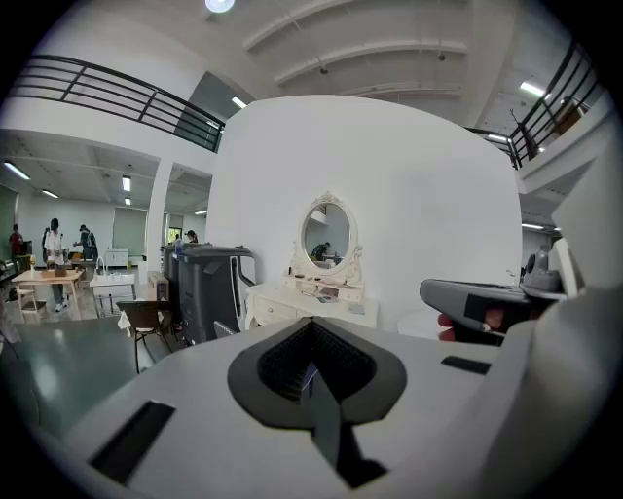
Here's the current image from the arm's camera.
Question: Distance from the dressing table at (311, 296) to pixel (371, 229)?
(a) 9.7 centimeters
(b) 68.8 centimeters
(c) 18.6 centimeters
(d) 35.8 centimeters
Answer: b

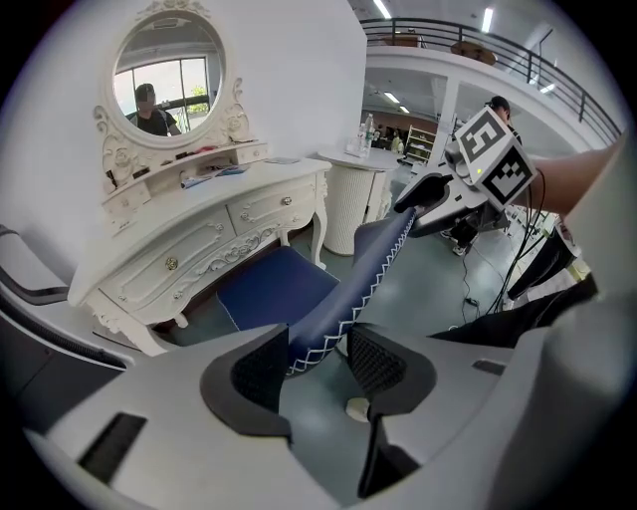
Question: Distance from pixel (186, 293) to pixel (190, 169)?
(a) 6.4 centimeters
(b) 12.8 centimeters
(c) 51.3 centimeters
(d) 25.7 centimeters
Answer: c

